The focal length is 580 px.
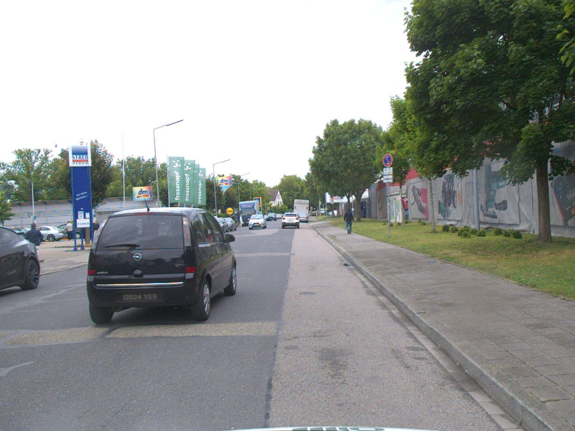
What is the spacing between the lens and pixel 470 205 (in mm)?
30201

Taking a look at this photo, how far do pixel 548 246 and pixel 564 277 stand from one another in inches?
227

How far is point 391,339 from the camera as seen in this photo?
7.09 metres

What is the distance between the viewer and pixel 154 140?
46.0m

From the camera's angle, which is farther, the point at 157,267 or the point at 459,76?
the point at 459,76

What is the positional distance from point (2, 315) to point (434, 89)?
11347 mm

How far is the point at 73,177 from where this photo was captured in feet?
116

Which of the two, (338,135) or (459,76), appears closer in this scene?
(459,76)

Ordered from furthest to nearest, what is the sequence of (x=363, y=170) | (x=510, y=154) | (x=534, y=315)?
(x=363, y=170) > (x=510, y=154) > (x=534, y=315)

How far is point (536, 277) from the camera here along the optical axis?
33.1ft

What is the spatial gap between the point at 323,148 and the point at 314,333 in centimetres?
5382

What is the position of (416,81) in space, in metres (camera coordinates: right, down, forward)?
(3.68, -3.64, 16.38)

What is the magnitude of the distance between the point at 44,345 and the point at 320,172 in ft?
173

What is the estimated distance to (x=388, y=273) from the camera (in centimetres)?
1331

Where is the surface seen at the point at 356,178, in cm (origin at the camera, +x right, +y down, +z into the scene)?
(691, -357, 5812)

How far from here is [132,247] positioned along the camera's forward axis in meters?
7.69

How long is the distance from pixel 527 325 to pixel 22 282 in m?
11.8

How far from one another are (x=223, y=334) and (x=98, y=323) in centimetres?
183

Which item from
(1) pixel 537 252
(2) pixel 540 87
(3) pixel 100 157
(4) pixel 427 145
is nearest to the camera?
(2) pixel 540 87

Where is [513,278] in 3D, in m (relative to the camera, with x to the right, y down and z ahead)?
(4.16, 1.11, 10.57)

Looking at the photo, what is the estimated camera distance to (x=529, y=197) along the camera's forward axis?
73.8 ft

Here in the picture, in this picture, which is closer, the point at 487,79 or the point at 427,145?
the point at 487,79

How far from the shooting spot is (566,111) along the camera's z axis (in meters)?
13.2
